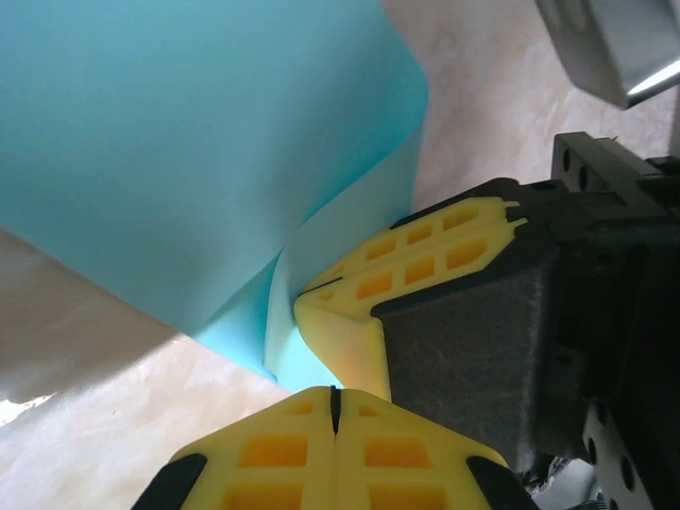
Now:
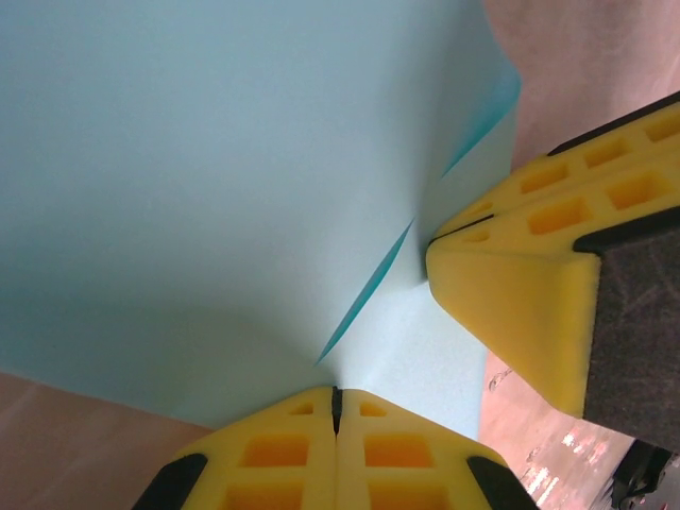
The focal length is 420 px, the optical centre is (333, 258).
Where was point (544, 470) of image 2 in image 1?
hidden
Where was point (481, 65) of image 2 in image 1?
[404, 76]
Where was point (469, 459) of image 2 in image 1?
on the gripper
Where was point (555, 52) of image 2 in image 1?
[459, 79]
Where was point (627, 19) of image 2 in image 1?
[514, 67]
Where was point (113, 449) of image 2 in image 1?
[110, 306]
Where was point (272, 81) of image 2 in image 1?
[257, 56]
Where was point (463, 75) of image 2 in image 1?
[391, 81]
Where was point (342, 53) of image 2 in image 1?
[306, 47]
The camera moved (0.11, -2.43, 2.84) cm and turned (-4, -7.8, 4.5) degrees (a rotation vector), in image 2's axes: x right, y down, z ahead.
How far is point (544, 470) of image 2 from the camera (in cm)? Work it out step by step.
In image 1: hidden, so can't triangulate
Depth ≈ 20.2 cm
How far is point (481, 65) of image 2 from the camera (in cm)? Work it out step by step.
In image 1: (404, 76)
Lens distortion: small
Corrected for the turn = (404, 76) rotated by (4, 7.8, -4.5) degrees = (451, 26)
Parallax in y = 26 − 65 = -39 px
Pixels from centre = 26 − 258 = -232 px
Depth = (focal length × move down − pixels from centre × move ahead) / parallax = (420 × (-2.43) − (-232) × 2.84) / (-39) = (-1020.6 − (-658.88)) / (-39) = -361.72 / (-39) = 9.3 cm
